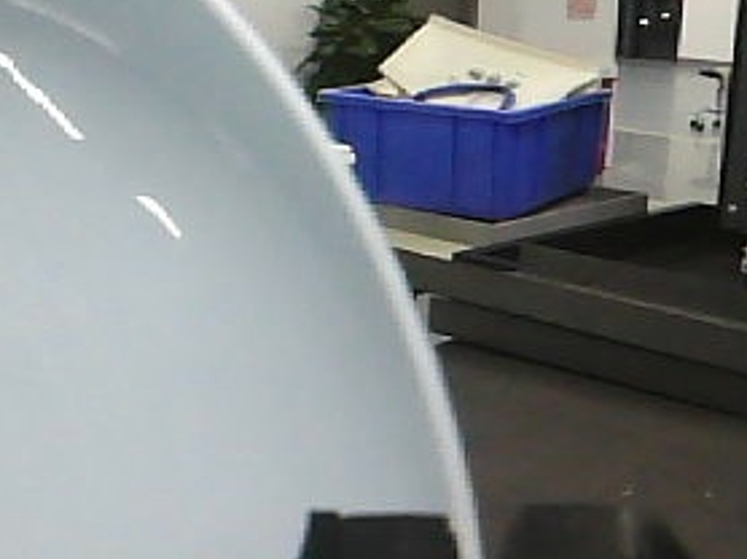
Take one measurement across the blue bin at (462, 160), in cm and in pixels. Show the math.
Real size ≈ 15.4 cm
Endpoints: (462, 215), (464, 105)
Size in pixels = sqrt((464 - 462)^2 + (215 - 105)^2) = 110 px
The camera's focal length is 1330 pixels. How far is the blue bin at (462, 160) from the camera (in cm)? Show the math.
Distance from the camera = focal length * real size / size in pixels = 1330 * 15.4 / 110 = 186.2 cm
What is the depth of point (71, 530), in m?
0.161
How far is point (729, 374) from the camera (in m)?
1.130
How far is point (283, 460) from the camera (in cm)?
15.5
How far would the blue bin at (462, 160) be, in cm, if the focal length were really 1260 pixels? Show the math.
Distance from the camera = focal length * real size / size in pixels = 1260 * 15.4 / 110 = 176.4 cm
